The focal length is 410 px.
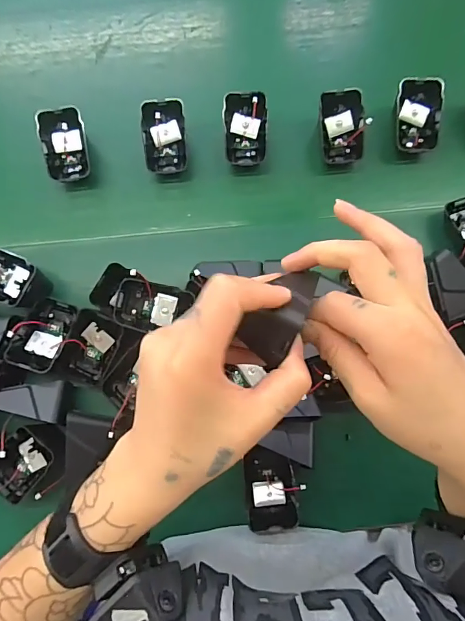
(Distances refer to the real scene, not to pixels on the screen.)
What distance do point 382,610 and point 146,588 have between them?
0.131 meters

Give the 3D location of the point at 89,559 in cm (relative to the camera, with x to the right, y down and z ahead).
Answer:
(-8.3, 14.5, 24.0)

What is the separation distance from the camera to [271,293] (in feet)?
0.690

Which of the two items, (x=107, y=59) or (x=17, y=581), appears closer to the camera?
(x=17, y=581)

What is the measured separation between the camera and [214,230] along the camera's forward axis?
431 millimetres

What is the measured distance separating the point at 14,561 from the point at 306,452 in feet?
0.739

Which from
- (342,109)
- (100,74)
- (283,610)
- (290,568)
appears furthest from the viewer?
(100,74)

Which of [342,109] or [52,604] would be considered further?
[342,109]

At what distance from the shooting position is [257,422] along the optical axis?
8.54 inches

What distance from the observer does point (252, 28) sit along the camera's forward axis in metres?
0.463

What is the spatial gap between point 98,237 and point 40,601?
307 mm

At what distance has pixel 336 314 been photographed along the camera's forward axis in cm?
22.9

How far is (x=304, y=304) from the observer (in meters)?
0.223

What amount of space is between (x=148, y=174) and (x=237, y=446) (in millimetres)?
325

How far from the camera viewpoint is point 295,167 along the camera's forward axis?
1.470ft

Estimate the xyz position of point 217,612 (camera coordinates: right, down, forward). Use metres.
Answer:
(-0.008, 0.167, 0.229)

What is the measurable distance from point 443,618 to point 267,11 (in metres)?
0.567

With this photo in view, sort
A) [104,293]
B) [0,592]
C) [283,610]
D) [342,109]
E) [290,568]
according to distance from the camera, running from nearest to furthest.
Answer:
1. [283,610]
2. [0,592]
3. [290,568]
4. [104,293]
5. [342,109]

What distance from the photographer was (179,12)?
18.81 inches

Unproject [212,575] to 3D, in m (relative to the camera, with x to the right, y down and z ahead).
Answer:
(-0.013, 0.170, 0.265)

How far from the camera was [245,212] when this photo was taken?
1.435ft

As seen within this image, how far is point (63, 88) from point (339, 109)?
303 mm
